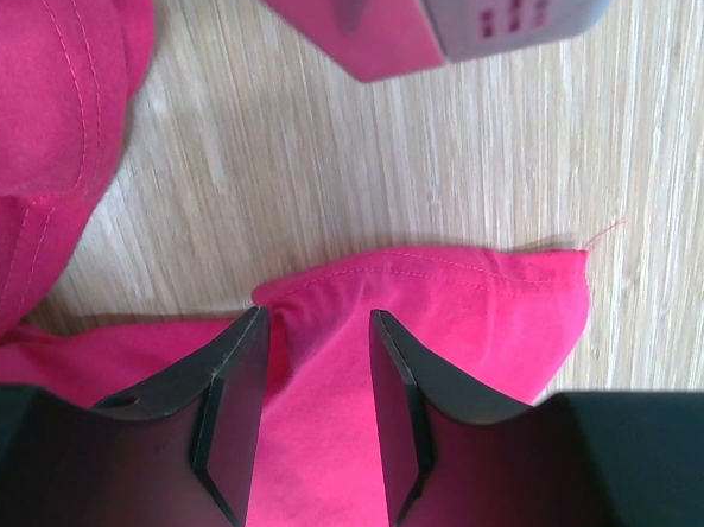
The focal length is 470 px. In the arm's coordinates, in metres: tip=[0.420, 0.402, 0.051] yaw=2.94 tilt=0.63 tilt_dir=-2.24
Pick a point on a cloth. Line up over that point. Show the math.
Cloth: pixel (48, 48)
Going straight down, the gripper lands at: (297, 280)
Gap right in the picture ≈ -0.065 m
Gap up in the picture ≈ 0.075 m
Picture right, in the arm's axes = (cos(yaw), sin(yaw)) = (cos(2.94), sin(2.94)) = (-0.980, 0.200)
Picture up, in the arm's axes = (-sin(yaw), cos(yaw)) = (-0.200, -0.980)
Move = gap right × picture right + gap up × picture up = -0.065 × (-0.980, 0.200) + 0.075 × (-0.200, -0.980) = (0.049, -0.086) m
Goal = tip + move = (0.420, 0.402) + (0.049, -0.086) = (0.469, 0.316) m
Distance to move = √(0.049² + (-0.086)²) = 0.099 m
Lined up before moving (within 0.02 m)? 0.099 ≥ 0.02, so no
